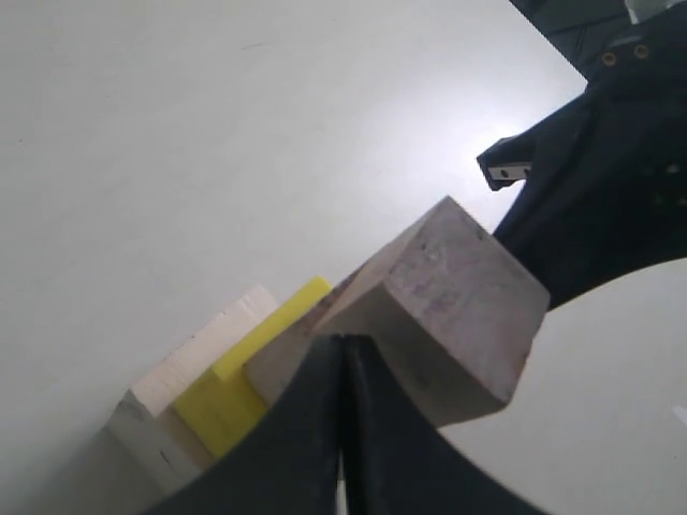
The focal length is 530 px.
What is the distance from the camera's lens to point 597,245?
16.3 cm

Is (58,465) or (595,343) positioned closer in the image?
(58,465)

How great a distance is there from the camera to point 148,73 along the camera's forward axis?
0.406 metres

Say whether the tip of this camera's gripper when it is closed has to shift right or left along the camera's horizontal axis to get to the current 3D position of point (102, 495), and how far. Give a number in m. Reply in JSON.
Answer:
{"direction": "left", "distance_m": 0.121}

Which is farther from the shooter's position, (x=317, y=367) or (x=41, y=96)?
(x=41, y=96)

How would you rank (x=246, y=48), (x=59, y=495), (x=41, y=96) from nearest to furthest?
(x=59, y=495) < (x=41, y=96) < (x=246, y=48)

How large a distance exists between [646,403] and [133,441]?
452mm

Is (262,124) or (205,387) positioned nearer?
(205,387)

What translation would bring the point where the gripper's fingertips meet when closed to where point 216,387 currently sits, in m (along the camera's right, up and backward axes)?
(-0.045, -0.022, -0.065)

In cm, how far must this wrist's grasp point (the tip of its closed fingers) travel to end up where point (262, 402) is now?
7.3

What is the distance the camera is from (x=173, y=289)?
0.334 meters

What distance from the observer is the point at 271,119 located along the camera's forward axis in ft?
1.454

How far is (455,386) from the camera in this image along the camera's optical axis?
11.8 cm

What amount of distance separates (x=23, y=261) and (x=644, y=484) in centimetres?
49.4

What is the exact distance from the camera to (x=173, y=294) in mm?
332

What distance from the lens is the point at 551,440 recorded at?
0.419 m

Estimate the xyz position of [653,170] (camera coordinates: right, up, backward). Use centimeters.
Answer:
(9.3, 1.9, -15.9)

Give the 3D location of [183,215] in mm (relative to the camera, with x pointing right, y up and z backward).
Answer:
(-108, 12, -362)

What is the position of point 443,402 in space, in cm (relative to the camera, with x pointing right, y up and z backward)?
(2.4, -3.9, -12.3)

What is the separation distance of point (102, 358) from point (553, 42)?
2504 millimetres

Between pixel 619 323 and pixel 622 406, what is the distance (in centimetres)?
9.0

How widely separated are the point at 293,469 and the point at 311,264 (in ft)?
1.068

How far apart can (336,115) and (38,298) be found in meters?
0.288

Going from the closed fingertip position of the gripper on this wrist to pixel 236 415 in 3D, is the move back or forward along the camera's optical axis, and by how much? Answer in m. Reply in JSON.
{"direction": "forward", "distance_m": 0.066}

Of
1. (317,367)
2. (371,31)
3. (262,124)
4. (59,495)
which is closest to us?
(317,367)

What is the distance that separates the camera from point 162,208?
1.172ft

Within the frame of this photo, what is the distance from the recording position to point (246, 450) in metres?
0.072
